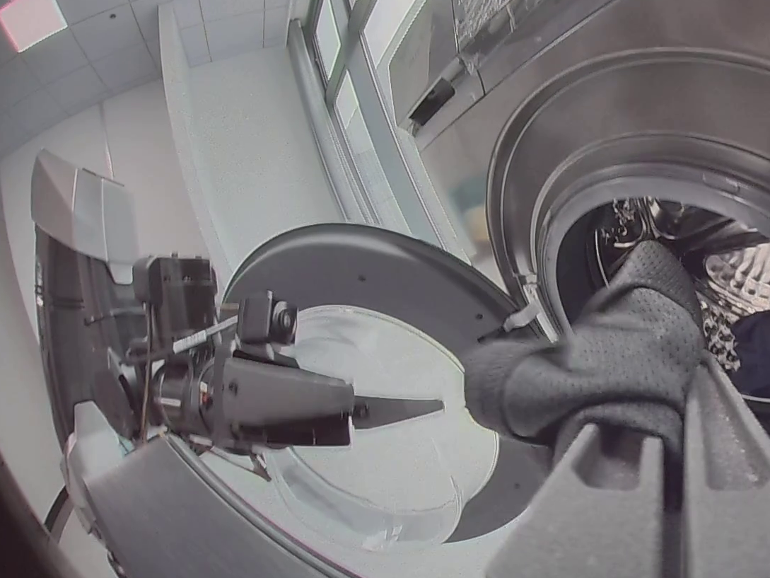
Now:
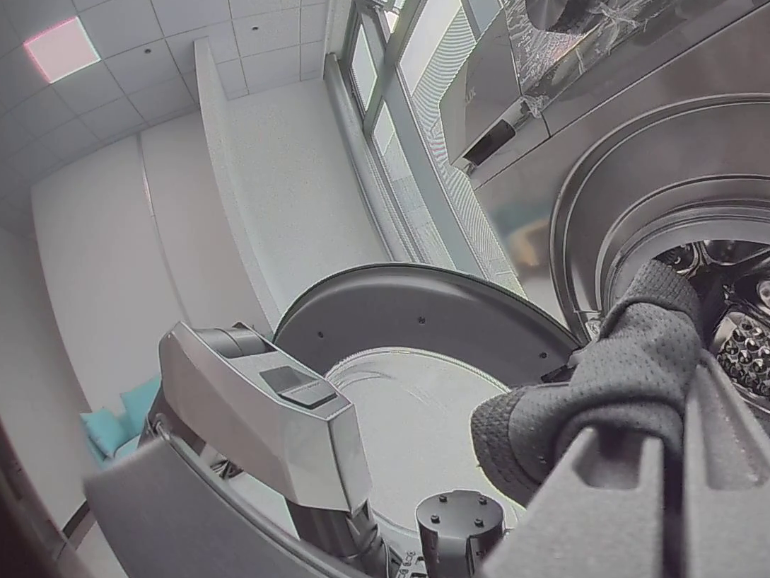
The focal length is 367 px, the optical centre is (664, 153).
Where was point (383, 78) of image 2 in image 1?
[347, 46]
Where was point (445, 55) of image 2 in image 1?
[411, 25]
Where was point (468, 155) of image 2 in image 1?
[413, 115]
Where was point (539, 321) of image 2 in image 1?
[478, 284]
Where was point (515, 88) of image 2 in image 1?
[454, 46]
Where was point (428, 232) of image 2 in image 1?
[389, 207]
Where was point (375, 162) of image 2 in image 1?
[337, 133]
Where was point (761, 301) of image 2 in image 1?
[708, 275]
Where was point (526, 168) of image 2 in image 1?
[465, 127]
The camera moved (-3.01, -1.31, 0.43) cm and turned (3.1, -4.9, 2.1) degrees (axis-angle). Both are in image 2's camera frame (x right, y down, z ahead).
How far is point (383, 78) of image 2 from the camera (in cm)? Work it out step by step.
Same point in image 1: (347, 46)
Lens distortion: too large to triangulate
Estimated depth ~ 230.1 cm
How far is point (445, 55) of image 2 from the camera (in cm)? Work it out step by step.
Same point in image 1: (411, 25)
Lens distortion: too large to triangulate
Estimated depth ~ 181.5 cm
